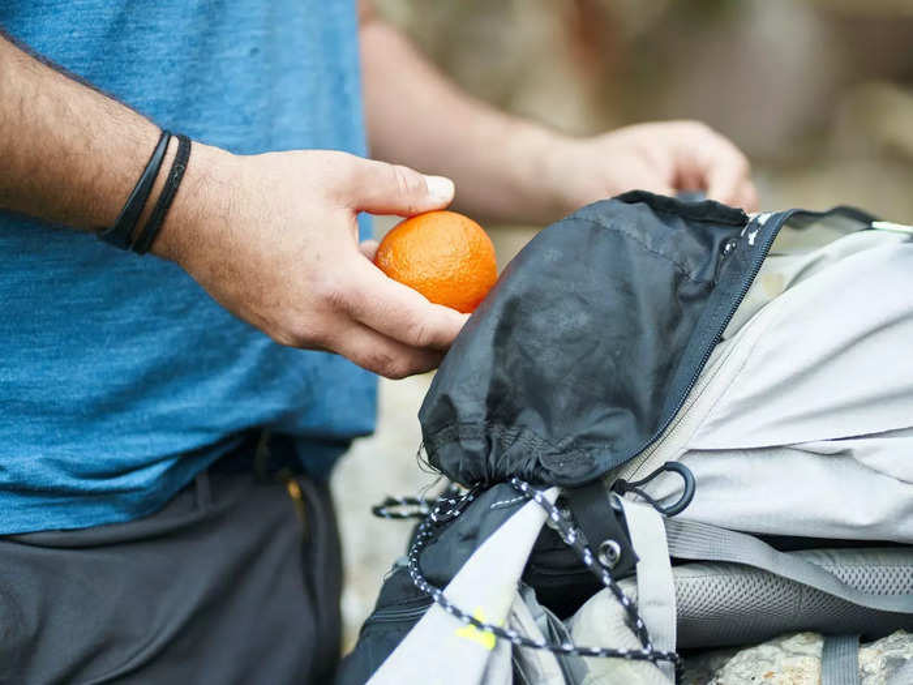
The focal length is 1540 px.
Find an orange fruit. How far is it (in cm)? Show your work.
Location: (441, 258)
Edge pixels: (384, 238), (497, 278)
Size in the image = sqrt((497 - 384)^2 + (278 - 238)^2) = 120 px
True size ≈ 6.4 cm
Depth = focal length * true size / size in the image = 1540 * 6.4 / 120 = 82.1 cm
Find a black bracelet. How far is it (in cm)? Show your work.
Location: (136, 200)
Edge pixels: (114, 245), (170, 133)
Size in the image = sqrt((170 - 114)^2 + (245 - 133)^2) = 125 px
True size ≈ 6.5 cm
Depth = focal length * true size / size in the image = 1540 * 6.5 / 125 = 80.1 cm
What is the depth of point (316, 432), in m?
0.988
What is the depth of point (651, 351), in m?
0.736
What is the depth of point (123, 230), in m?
0.806
